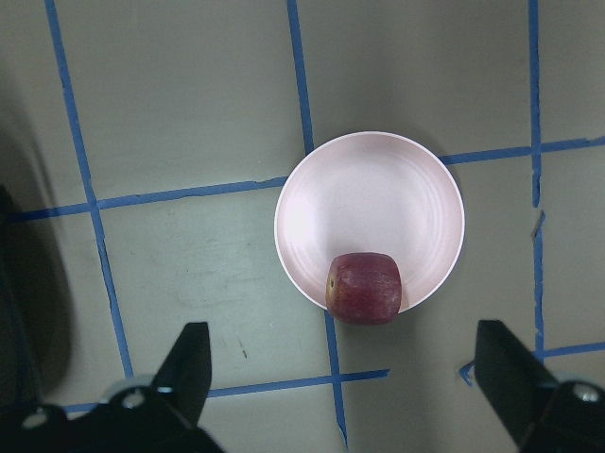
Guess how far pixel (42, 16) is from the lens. 434 millimetres, roughly.
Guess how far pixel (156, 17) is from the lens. 436 millimetres, roughly.
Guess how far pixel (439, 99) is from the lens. 456 millimetres, roughly.
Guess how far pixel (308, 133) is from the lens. 461 millimetres, roughly.
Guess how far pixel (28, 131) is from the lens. 455 millimetres, roughly.
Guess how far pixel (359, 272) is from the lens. 419 millimetres, roughly.
